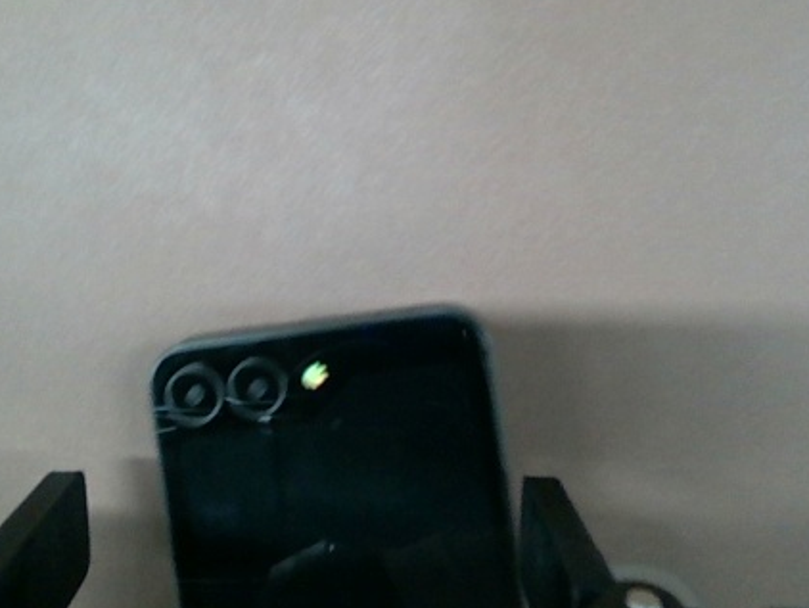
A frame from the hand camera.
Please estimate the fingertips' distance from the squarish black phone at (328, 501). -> About 9 millimetres.
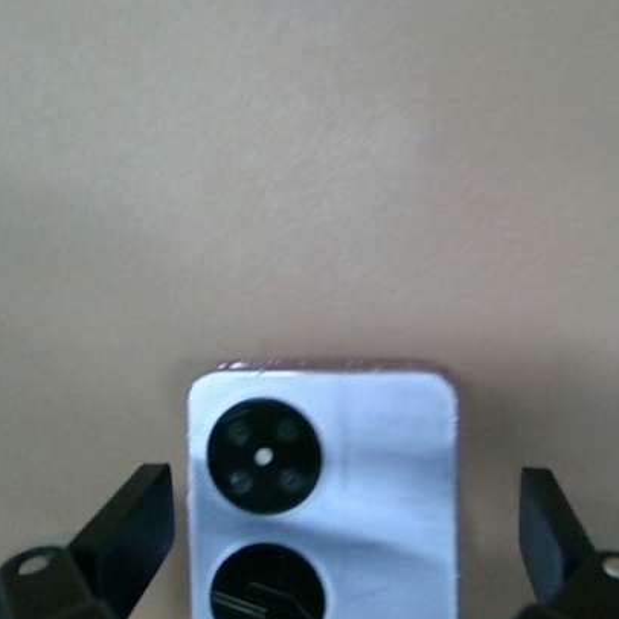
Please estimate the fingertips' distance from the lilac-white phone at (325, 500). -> About 11 millimetres.
